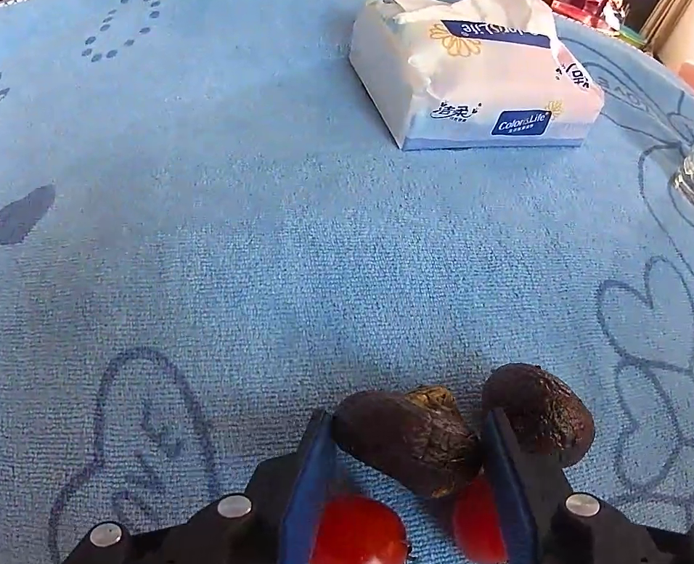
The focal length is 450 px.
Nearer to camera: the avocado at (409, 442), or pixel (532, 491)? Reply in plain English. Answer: From the camera's viewpoint, the closer of the avocado at (409, 442) and pixel (532, 491) is pixel (532, 491).
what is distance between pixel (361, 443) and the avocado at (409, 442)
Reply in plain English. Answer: The avocado at (409, 442) lies at a distance from pixel (361, 443) of about 1.2cm.
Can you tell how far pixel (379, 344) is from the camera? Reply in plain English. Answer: The camera sees pixel (379, 344) at a depth of 14.7cm.
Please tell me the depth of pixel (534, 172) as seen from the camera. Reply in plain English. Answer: Judging by eye, pixel (534, 172) is 21.2cm from the camera.
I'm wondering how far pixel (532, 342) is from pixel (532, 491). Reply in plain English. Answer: Pixel (532, 491) and pixel (532, 342) sit about 8.8cm from each other.
